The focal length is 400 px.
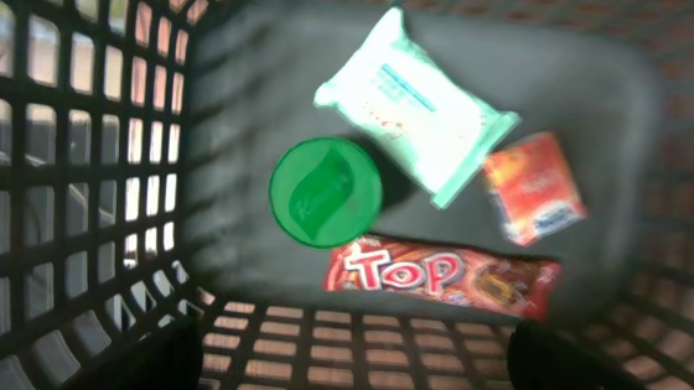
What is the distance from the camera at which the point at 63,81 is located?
0.611 feet

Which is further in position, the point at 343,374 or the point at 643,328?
the point at 643,328

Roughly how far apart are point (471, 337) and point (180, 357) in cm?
24.4

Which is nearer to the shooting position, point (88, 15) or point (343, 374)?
point (88, 15)

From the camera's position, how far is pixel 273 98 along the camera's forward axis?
307 millimetres

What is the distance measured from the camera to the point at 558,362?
0.072 m

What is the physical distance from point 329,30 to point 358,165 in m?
0.134

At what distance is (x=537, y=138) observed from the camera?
29.9 cm

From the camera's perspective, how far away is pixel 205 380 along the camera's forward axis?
0.701 feet

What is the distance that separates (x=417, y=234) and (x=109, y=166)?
214mm

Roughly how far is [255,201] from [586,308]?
0.277m

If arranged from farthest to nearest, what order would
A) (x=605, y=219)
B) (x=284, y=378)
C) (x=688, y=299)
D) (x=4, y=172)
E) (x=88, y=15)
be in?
(x=605, y=219), (x=688, y=299), (x=284, y=378), (x=88, y=15), (x=4, y=172)

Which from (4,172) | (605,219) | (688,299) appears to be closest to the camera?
(4,172)

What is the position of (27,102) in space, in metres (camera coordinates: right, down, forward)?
(-0.134, -0.039, 0.169)

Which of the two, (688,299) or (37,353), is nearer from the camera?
(37,353)

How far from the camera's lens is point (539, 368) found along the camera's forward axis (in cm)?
7.9

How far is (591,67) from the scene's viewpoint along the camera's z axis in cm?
30.8

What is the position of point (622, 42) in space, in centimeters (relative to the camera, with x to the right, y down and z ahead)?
(20.7, -11.5, 29.8)

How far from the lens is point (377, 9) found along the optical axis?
0.963 feet

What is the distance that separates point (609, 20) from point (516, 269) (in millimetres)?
187

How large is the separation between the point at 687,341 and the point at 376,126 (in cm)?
24.7

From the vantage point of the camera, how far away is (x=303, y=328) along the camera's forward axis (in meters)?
0.277

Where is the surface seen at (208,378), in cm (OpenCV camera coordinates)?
(-7.4, 9.9, 21.6)
